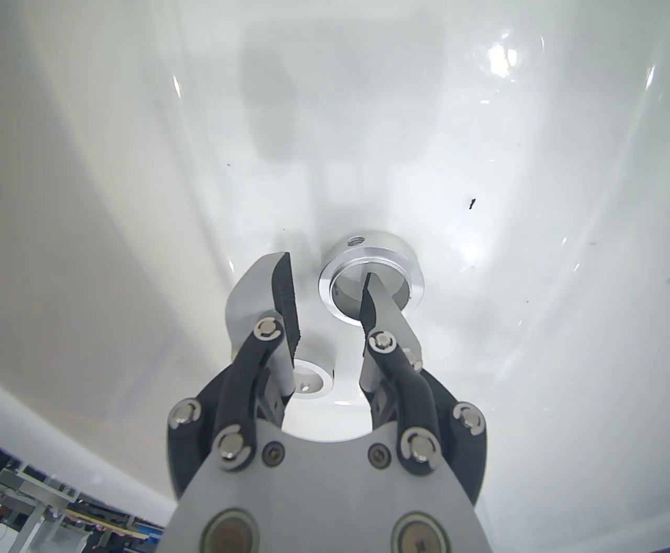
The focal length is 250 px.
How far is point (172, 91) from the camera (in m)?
0.090
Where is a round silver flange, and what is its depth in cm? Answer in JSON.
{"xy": [378, 252], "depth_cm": 11.0}
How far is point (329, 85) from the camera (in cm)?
8.4
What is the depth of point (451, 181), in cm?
9.9
